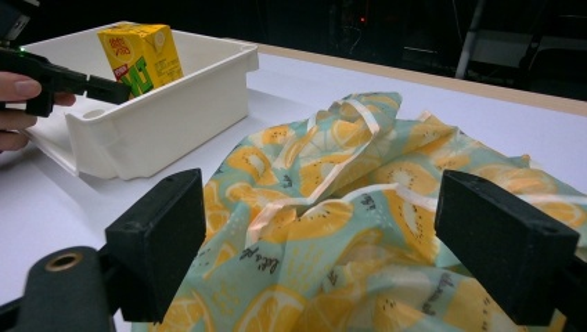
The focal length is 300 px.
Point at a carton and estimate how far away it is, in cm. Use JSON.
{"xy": [137, 44], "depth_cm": 29.9}
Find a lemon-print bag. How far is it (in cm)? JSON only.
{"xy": [324, 259], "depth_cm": 10.8}
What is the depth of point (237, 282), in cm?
11.9
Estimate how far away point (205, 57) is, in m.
0.39
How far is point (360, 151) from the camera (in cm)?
20.4
